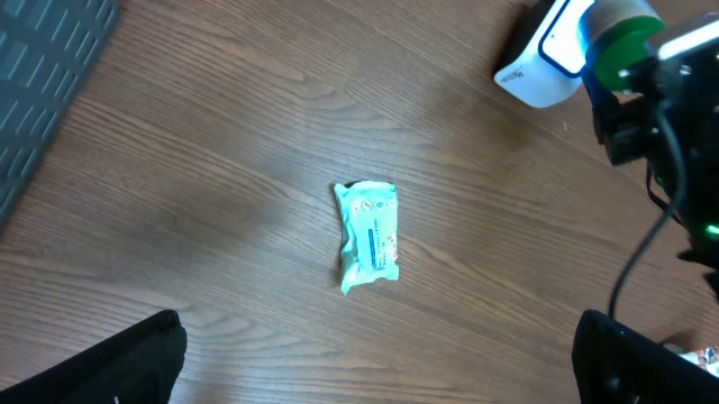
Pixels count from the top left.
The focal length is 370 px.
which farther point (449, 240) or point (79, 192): point (449, 240)
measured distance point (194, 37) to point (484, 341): 51.9 centimetres
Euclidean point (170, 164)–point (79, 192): 8.9 centimetres
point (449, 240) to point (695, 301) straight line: 48.7 centimetres
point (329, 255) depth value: 43.6 centimetres
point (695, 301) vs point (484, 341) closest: point (484, 341)
